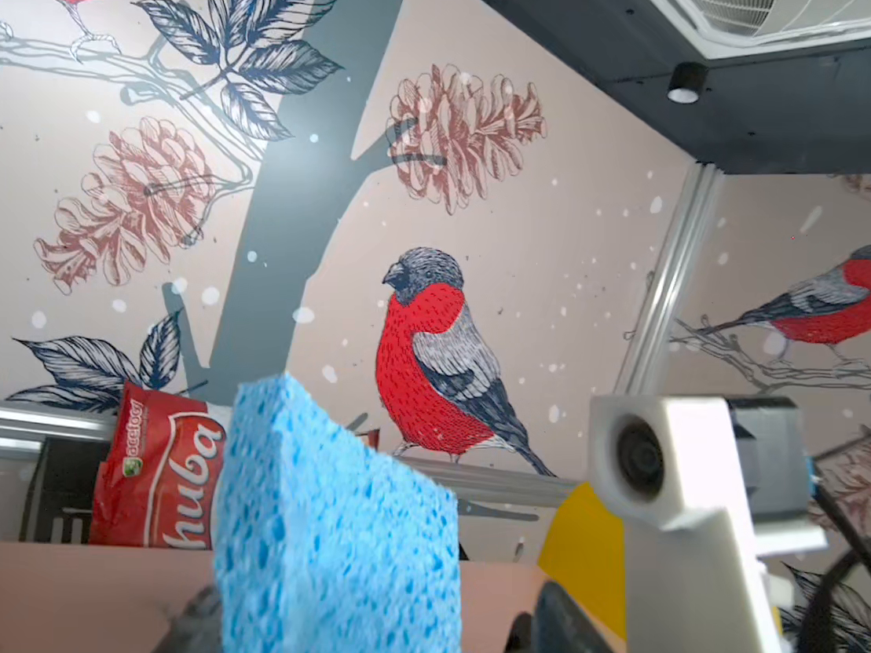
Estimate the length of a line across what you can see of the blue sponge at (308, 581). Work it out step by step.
Physical size ≈ 5.7 cm
Edges: (216, 578), (459, 588)
Size in pixels = sqrt((459 - 216)^2 + (588 - 578)^2) = 243 px
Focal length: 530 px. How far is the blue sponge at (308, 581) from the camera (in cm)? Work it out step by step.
Depth = focal length * physical size / size in pixels = 530 * 5.7 / 243 = 12.4 cm
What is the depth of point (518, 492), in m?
0.74
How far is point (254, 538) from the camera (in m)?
0.11
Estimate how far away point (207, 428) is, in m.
0.45
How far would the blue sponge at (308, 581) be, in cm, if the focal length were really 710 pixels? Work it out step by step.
Depth = focal length * physical size / size in pixels = 710 * 5.7 / 243 = 16.7 cm
